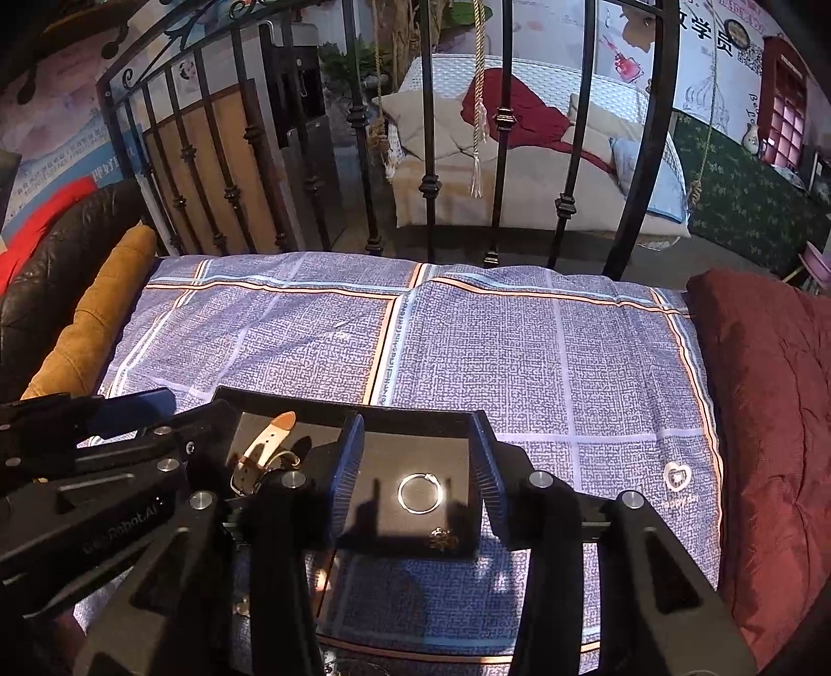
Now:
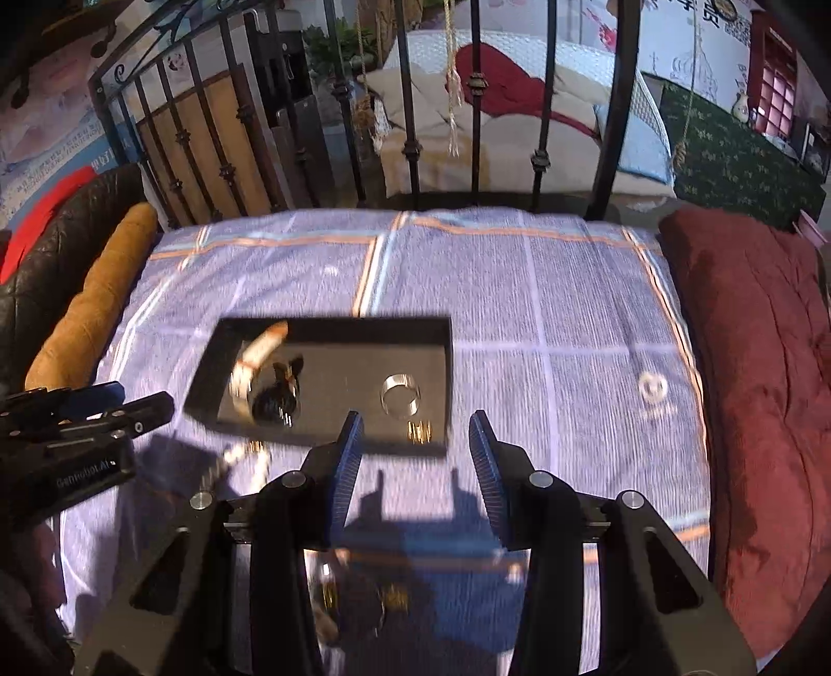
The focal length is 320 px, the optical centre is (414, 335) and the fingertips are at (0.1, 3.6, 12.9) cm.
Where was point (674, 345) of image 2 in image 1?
[700, 427]
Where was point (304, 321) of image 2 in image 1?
[312, 404]
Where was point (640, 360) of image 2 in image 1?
[667, 446]
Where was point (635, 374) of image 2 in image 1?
[660, 462]
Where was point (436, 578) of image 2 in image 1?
[450, 669]
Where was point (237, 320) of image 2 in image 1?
[237, 391]
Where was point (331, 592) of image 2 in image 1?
out of view
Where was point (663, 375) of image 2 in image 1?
[687, 462]
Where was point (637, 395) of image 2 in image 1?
[660, 484]
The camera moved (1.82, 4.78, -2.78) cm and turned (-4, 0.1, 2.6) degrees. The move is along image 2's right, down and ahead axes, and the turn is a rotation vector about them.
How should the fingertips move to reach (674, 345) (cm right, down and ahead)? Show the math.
Match in image 1: (700, 427)
Lens distortion: too large to triangulate
Estimated depth ≈ 22.5 cm
Right of the camera ≈ 24.3 cm
Down from the camera ≈ 0.9 cm
Offset = (right, down, depth) - fingertips = (24.3, 0.9, 22.5) - (0.1, 3.6, 12.9) = (24.2, -2.7, 9.6) cm
Between the fingers? no
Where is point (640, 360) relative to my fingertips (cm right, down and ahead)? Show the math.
Match in image 1: (667, 446)
Lens distortion: too large to triangulate
Estimated depth ≈ 22.5 cm
Right of the camera ≈ 19.5 cm
Down from the camera ≈ 2.1 cm
Offset = (right, down, depth) - fingertips = (19.5, 2.1, 22.5) - (0.1, 3.6, 12.9) = (19.4, -1.5, 9.6) cm
Between the fingers? no
